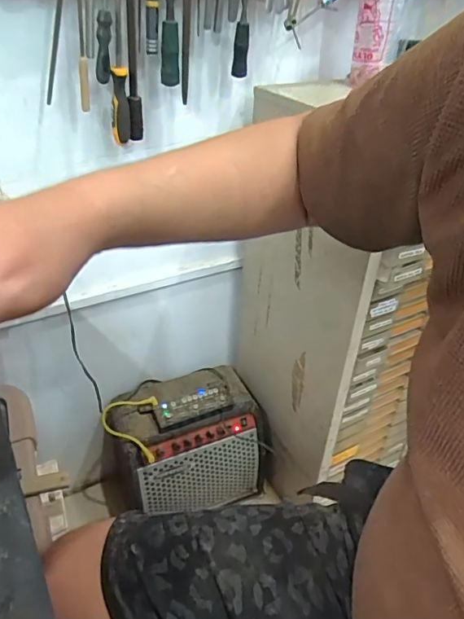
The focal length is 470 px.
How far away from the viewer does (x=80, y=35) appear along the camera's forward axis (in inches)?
24.87

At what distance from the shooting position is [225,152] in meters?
0.379

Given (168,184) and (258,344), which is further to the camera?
(258,344)

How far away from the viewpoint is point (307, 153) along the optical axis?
389 mm

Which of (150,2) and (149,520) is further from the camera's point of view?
(150,2)

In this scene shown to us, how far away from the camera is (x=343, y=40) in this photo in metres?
0.867

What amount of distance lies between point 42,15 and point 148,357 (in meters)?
0.680

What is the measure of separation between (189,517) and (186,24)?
664mm

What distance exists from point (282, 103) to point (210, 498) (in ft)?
2.719

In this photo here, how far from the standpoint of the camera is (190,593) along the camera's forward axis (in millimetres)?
438

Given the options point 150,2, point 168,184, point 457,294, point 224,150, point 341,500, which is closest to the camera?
point 457,294

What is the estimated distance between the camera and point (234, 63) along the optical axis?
0.763m

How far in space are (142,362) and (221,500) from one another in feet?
1.182

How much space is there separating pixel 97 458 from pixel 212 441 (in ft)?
0.939

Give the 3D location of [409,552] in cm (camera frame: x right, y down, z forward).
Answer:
(11.8, 16.2, 32.9)

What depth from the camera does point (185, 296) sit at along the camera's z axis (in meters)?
1.013

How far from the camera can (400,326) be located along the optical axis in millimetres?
835

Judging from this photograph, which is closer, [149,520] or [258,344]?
[149,520]

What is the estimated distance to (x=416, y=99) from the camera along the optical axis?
0.288 meters

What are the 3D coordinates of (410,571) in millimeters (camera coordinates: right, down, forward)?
(116, 170, 322)

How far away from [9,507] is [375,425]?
2.698 feet

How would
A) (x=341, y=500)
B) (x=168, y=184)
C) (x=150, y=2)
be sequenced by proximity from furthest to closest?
(x=150, y=2) → (x=341, y=500) → (x=168, y=184)

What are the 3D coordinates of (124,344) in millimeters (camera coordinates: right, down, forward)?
(-231, 75, 1018)
